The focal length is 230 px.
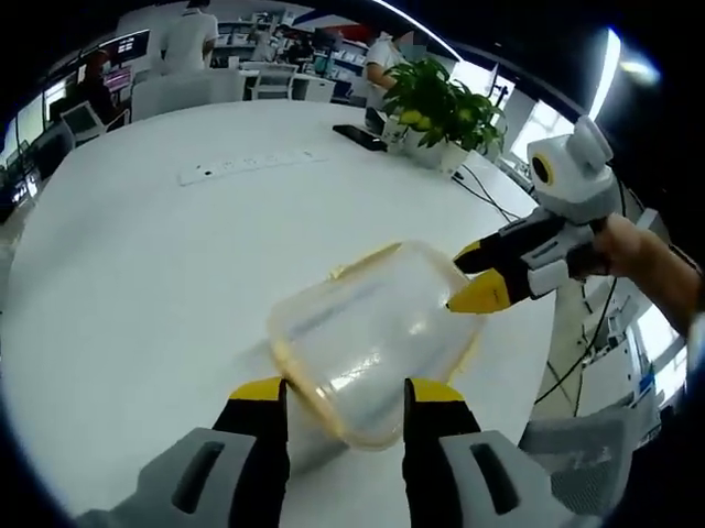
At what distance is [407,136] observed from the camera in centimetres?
58.4

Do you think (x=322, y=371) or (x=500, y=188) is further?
(x=500, y=188)

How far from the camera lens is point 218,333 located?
17.2cm

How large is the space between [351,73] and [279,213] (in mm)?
5507

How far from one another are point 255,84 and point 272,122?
248.0cm

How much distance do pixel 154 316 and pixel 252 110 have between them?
2.352 ft

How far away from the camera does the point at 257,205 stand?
286 mm

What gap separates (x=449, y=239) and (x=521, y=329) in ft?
0.666

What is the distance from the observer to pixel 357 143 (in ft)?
1.839

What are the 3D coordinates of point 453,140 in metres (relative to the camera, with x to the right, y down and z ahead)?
(0.290, -0.365, 0.523)

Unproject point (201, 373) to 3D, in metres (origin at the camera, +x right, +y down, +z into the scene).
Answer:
(-0.118, 0.081, 0.146)

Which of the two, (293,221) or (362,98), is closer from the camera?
(293,221)

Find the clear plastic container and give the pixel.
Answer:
[369,341]

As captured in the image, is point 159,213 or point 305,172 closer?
point 159,213

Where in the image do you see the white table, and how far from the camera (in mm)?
(154, 275), 178 mm

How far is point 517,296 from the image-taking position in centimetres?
13.1

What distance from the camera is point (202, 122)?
442mm

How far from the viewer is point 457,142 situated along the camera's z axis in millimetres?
530

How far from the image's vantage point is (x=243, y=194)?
0.961 ft
